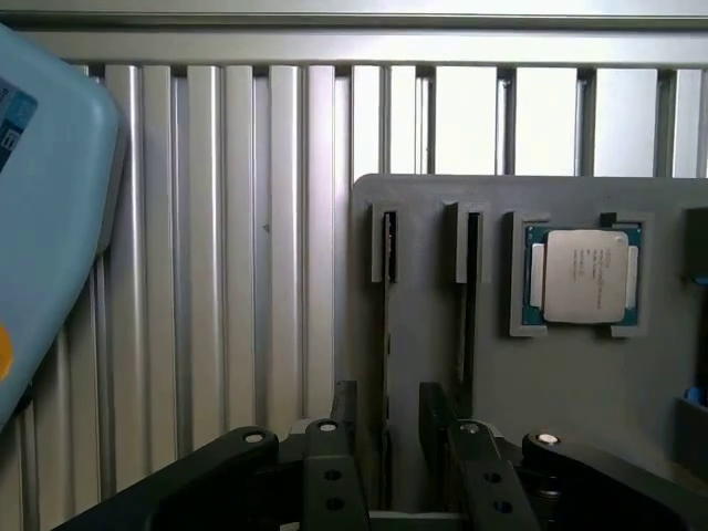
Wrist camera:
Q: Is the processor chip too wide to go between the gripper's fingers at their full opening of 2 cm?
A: yep
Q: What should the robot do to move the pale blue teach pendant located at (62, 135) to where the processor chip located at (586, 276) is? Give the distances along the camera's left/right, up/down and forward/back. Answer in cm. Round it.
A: right: 22 cm, down: 6 cm, forward: 2 cm
